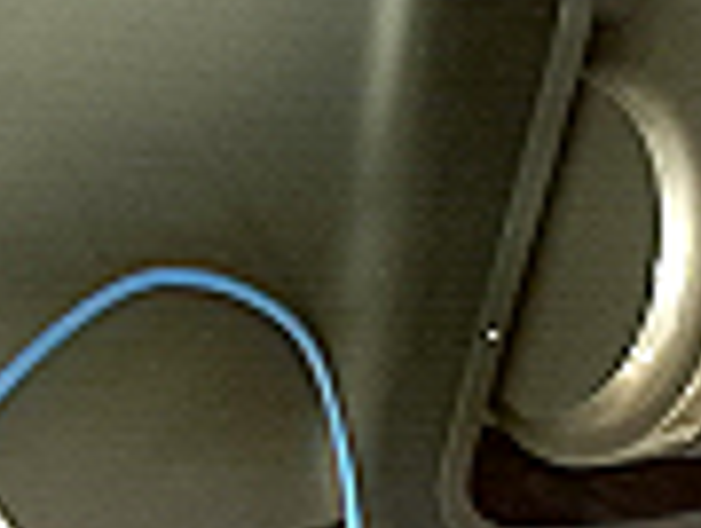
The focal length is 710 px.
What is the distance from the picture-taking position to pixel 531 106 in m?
0.19

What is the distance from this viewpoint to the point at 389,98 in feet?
0.70

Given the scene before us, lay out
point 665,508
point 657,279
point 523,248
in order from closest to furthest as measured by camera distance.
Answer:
point 657,279 → point 523,248 → point 665,508

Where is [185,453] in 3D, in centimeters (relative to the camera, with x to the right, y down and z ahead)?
(-4.8, 5.5, 21.2)

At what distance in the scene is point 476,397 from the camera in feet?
0.70

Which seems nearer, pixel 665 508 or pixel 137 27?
pixel 137 27

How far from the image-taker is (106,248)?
193 mm

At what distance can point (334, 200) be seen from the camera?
21.6 cm

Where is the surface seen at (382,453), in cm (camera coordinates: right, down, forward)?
(1.1, 6.2, 23.1)

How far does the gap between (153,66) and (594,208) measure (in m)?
0.12

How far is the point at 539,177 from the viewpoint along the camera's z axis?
0.20 m

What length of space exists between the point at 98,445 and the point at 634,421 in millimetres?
142

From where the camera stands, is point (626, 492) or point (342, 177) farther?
point (626, 492)

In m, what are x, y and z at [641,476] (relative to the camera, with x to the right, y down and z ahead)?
(0.118, 0.087, 0.275)

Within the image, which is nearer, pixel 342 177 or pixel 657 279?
pixel 657 279

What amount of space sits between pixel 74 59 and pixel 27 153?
1.02 inches

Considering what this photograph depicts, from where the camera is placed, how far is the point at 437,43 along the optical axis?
209 mm

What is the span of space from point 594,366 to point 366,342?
2.90 inches

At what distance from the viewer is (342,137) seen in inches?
8.38

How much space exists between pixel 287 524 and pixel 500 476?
0.08 m

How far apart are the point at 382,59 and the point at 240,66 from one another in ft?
0.14

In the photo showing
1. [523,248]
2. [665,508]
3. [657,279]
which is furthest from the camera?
[665,508]

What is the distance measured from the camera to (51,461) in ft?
0.63
